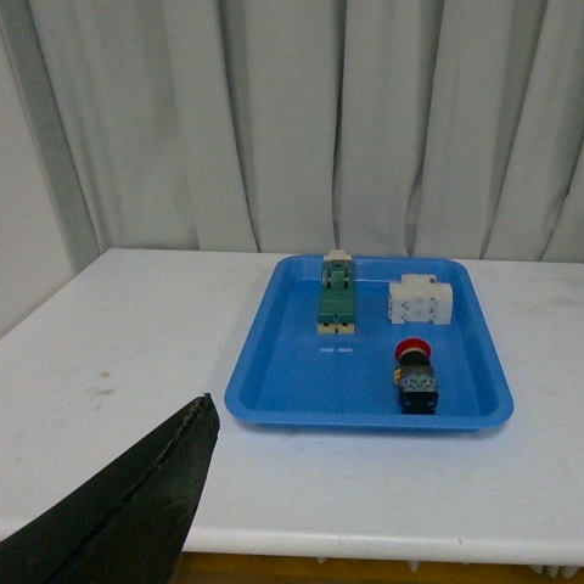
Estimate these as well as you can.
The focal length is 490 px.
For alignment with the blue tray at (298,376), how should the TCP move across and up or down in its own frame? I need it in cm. left by 7.5 cm, down by 25.8 cm
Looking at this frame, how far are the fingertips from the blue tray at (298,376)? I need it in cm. 42.3 cm
